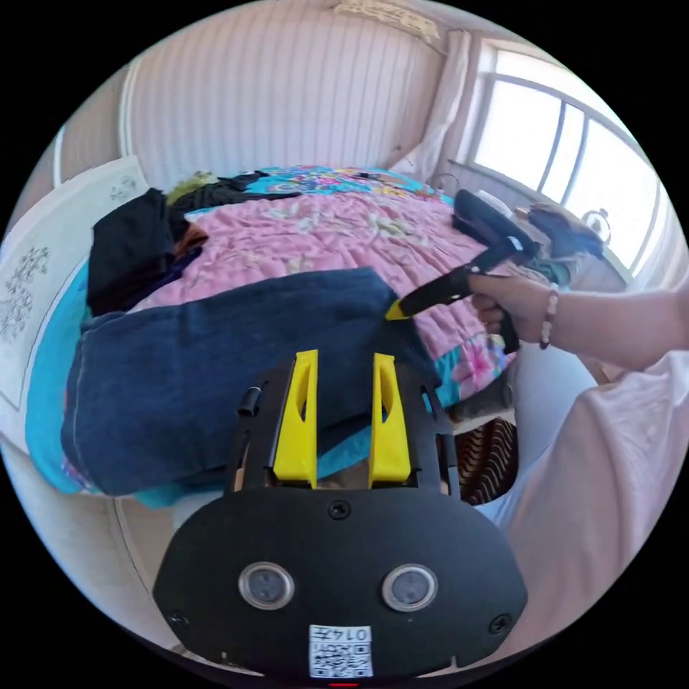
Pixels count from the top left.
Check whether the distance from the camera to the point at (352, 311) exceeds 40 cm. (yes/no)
No
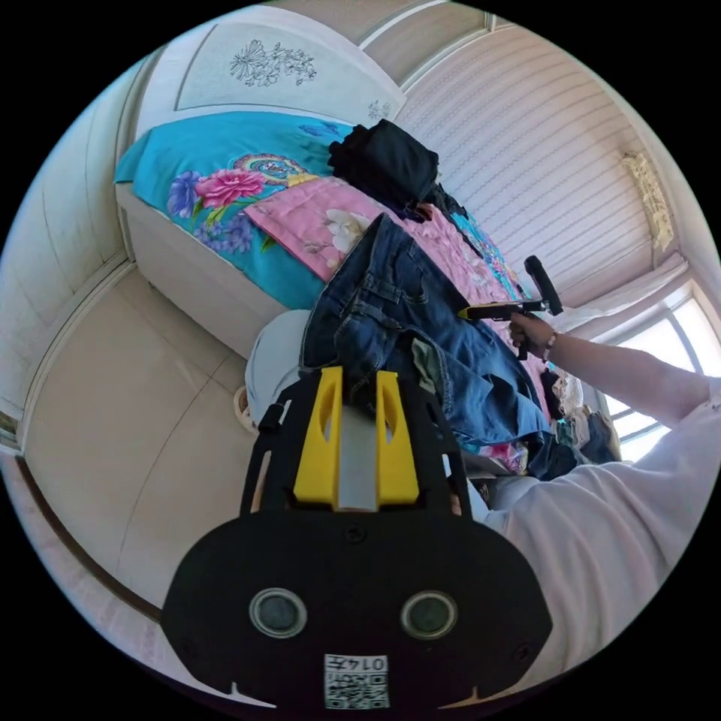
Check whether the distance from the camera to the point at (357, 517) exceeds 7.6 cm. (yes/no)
No
